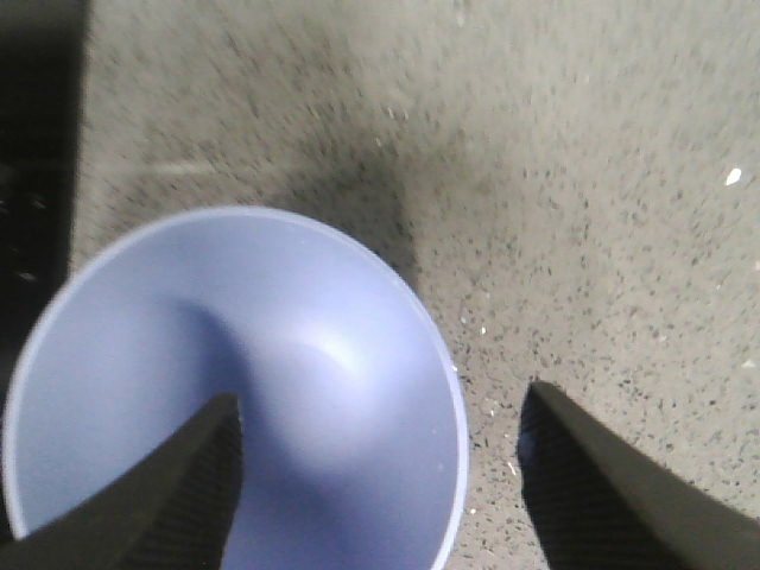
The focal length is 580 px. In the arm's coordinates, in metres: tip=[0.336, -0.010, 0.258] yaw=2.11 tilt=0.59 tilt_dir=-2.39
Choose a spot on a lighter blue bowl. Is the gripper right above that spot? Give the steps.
Lighter blue bowl: at (259, 303)
Where the gripper would land: (424, 415)
Offset right in the image ≈ -0.067 m
Offset up in the image ≈ 0.046 m
Image right, in the arm's axes = (cos(yaw), sin(yaw)) = (cos(2.11), sin(2.11)) = (-0.513, 0.858)
Image up, in the arm's axes = (-sin(yaw), cos(yaw)) = (-0.858, -0.513)
Move = offset right * image right + offset up * image up = -0.067 * (-0.513, 0.858) + 0.046 * (-0.858, -0.513) = (-0.005, -0.081) m
New position = tip + move = (0.336, -0.010) + (-0.005, -0.081) = (0.331, -0.091) m
Length of the move = sqrt((-0.005)^2 + (-0.081)^2) = 0.081 m
Lined up (within 0.02 m)? 0.081 >= 0.02, so no
